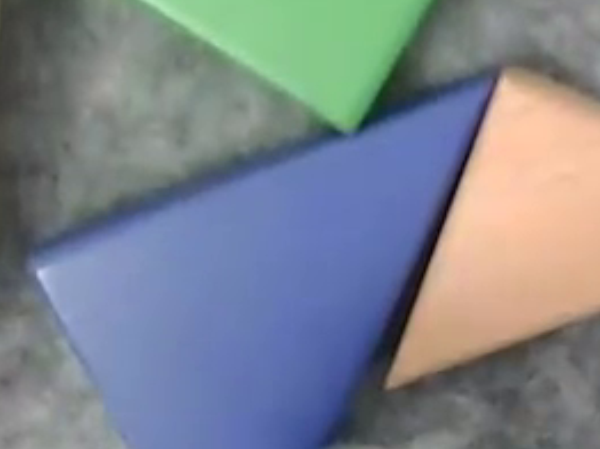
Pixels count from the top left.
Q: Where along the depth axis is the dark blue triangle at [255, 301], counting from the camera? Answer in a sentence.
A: The estimated depth of the dark blue triangle at [255, 301] from the camera is 11.5 centimetres.
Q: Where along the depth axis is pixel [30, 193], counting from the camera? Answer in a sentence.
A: The estimated depth of pixel [30, 193] from the camera is 12.3 centimetres.
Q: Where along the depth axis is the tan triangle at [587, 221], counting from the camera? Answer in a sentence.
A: The estimated depth of the tan triangle at [587, 221] from the camera is 10.8 centimetres.
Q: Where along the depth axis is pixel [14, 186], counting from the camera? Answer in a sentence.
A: The estimated depth of pixel [14, 186] from the camera is 12.3 centimetres.
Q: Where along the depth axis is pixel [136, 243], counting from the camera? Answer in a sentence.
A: The estimated depth of pixel [136, 243] from the camera is 11.4 centimetres.
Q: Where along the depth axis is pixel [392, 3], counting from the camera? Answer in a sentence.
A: The estimated depth of pixel [392, 3] from the camera is 10.3 centimetres.
